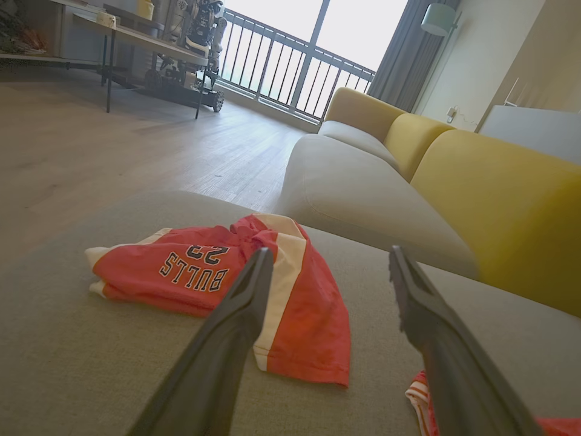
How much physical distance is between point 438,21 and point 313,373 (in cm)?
359.0

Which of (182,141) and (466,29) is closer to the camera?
(182,141)

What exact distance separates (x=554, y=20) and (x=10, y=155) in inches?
106.66

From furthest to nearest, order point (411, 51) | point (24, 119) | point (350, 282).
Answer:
1. point (411, 51)
2. point (24, 119)
3. point (350, 282)

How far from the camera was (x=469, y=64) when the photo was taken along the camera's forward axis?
225.6 cm

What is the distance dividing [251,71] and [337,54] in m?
1.109

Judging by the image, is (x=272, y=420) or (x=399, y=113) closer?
(x=272, y=420)

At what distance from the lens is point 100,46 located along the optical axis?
234.9 cm

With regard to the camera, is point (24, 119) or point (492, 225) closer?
point (492, 225)

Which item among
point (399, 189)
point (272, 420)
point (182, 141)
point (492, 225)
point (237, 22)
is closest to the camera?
point (272, 420)

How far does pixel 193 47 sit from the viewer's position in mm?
2644

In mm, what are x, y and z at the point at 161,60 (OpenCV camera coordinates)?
(-1160, -1432, 2885)

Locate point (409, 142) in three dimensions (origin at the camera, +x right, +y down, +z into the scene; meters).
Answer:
(0.824, -0.525, 1.988)

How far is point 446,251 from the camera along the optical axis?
2.516 ft

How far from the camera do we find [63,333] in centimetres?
24.1

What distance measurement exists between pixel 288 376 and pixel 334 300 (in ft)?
0.351

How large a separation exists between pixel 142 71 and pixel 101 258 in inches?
127.32

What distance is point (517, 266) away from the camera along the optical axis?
728mm

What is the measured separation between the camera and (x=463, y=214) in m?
1.038

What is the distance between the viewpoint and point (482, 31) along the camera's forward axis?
2.222m

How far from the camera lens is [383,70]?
3.482 metres

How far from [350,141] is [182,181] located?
1136 millimetres

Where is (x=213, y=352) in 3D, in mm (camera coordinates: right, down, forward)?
(-17, 31, 68)
